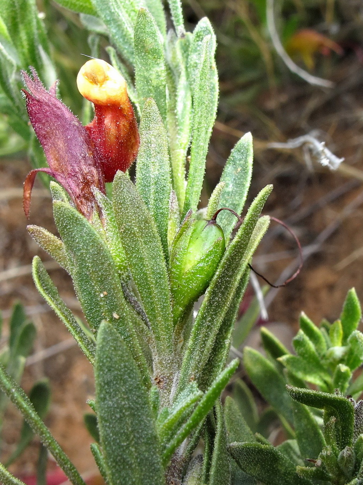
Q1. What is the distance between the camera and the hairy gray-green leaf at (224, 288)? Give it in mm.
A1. Roughly 115 mm.

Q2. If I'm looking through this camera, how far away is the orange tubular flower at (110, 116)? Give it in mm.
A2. Roughly 118 mm.

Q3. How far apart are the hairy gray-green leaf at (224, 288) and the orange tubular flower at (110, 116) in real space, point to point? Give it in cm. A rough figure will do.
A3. Roughly 3 cm.

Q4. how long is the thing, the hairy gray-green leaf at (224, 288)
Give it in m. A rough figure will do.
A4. Roughly 0.03 m.

